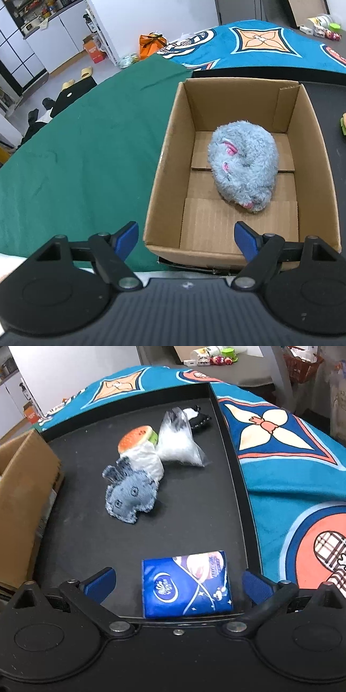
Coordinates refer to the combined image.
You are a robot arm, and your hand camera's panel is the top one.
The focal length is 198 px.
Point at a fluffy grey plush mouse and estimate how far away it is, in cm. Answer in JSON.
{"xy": [243, 169], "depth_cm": 18.4}
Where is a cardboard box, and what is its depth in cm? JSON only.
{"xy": [162, 170], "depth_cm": 16.4}
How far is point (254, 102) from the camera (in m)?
0.222
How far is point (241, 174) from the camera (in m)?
0.183
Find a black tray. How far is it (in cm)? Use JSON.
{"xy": [335, 106], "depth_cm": 26.2}
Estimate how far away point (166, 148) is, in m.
0.173
